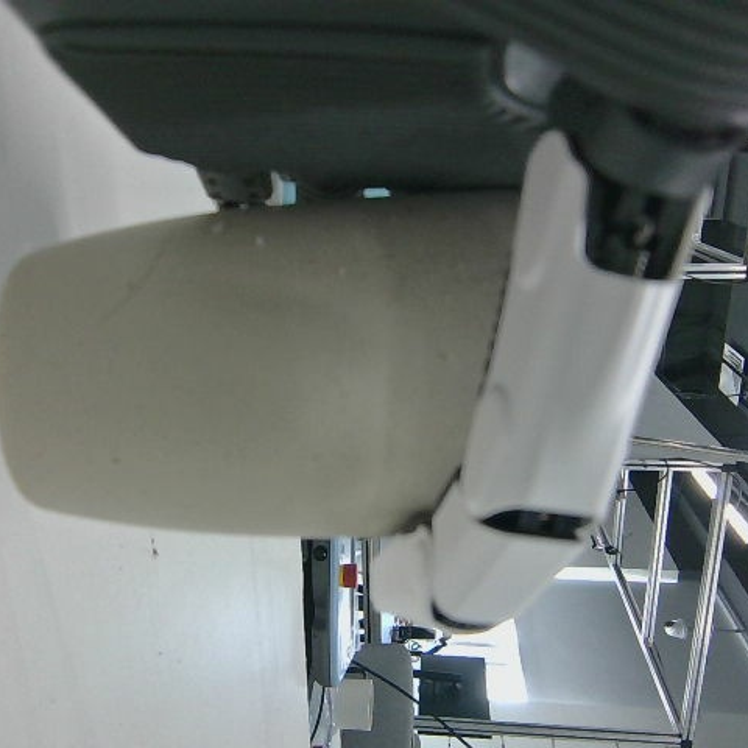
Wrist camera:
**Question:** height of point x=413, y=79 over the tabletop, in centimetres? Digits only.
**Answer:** 12.9

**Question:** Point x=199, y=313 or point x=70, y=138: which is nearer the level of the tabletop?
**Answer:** point x=70, y=138

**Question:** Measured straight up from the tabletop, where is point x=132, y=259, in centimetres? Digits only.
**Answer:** 7.3

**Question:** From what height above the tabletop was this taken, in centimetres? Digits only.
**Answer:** 13.3

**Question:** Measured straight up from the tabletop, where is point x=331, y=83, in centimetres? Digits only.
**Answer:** 11.8

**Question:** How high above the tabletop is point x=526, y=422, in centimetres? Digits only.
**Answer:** 14.6

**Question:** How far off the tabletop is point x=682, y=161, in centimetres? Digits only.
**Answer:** 16.2

